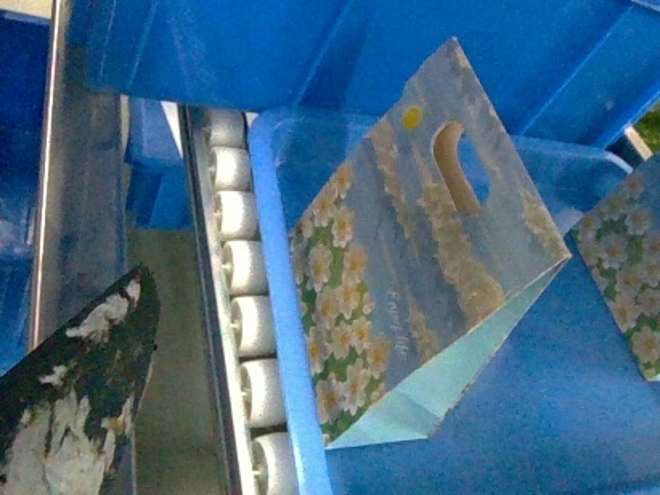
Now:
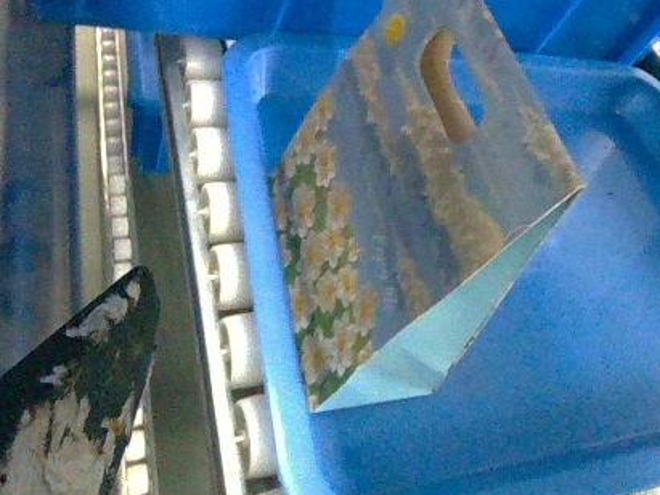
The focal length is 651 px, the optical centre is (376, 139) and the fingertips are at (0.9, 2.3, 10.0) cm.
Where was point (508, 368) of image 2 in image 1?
[497, 417]
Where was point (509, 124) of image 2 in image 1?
[510, 203]
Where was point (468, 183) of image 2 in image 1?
[473, 249]
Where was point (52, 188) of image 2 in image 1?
[103, 242]
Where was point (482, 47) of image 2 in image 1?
[488, 138]
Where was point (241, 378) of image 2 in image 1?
[260, 418]
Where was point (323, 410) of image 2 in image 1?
[334, 448]
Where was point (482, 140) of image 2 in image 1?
[487, 215]
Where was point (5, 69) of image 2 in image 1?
[62, 132]
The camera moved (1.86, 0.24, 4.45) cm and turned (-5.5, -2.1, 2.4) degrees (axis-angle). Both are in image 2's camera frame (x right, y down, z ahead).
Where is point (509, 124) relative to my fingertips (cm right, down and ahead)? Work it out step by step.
Same point in image 1: (510, 203)
Lens distortion: small
Corrected for the turn = (510, 203) rotated by (5.5, 2.1, -2.4) degrees = (536, 134)
Disparity in x = 536 − 509 = 27 px
Pixels from centre = 536 − 376 = 160 px
Depth = (focal length × move right − pixels from centre × move ahead) ÷ disparity = (651 × 1.86 − 160 × 4.45) ÷ 27 = (1210.86 − 712) ÷ 27 = 498.86 ÷ 27 = 18.5 cm
Right of the camera = (x − centre x) × depth ÷ focal length = (509 − 376) × 18.5 ÷ 651 = 3.8 cm
Down from the camera = (y − centre y) × depth ÷ focal length = (124 − 139) × 18.5 ÷ 651 = -0.4 cm
From the fingertips = (right, down, depth) − fingertips = (3.8, -0.4, 18.5) − (0.9, 2.3, 10.0) = (2.9, -2.7, 8.5) cm
Would the fingertips close on that exact spot? no
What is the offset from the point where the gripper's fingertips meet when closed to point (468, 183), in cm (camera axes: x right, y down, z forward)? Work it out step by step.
Same point in image 1: (473, 249)
Lens distortion: small
Corrected for the turn = (473, 249) rotated by (5.5, 2.1, -2.4) degrees = (500, 181)
Disparity in x = 500 − 468 = 32 px
Pixels from centre = 500 − 376 = 124 px
Depth = (focal length × move right − pixels from centre × move ahead) ÷ disparity = (651 × 1.86 − 124 × 4.45) ÷ 32 = (1210.86 − 551.8) ÷ 32 = 659.06 ÷ 32 = 20.6 cm
Right of the camera = (x − centre x) × depth ÷ focal length = (468 − 376) × 20.6 ÷ 651 = 2.9 cm
Down from the camera = (y − centre y) × depth ÷ focal length = (183 − 139) × 20.6 ÷ 651 = 1.4 cm
From the fingertips = (right, down, depth) − fingertips = (2.9, 1.4, 20.6) − (0.9, 2.3, 10.0) = (2.0, -0.9, 10.6) cm
Would the fingertips close on that exact spot? no
